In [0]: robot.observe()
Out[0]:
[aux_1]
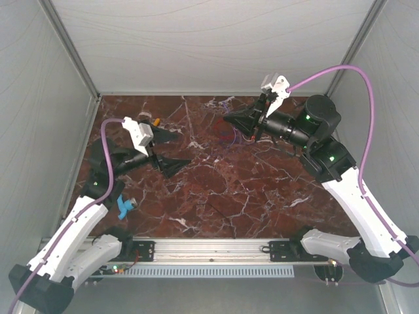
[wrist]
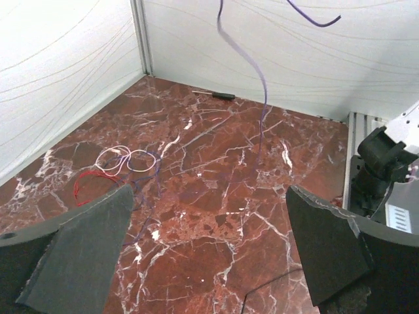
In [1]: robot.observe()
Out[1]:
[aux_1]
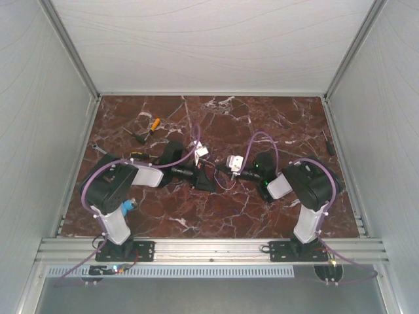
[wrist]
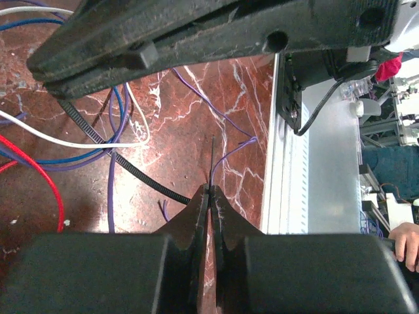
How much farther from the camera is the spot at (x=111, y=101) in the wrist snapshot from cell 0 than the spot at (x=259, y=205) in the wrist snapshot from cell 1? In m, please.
0.498
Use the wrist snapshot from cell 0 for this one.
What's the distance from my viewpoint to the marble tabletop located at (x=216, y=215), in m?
0.514
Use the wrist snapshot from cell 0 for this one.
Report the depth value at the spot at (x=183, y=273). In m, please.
0.433
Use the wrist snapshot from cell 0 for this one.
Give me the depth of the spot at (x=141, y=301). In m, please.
0.402
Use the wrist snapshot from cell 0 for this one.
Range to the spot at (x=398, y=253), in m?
0.061
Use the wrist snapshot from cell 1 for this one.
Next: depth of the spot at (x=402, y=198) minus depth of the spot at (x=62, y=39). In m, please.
0.907
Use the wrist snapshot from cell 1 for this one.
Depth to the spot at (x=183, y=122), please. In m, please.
0.227
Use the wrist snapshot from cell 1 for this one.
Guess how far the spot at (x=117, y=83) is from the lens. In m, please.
0.082
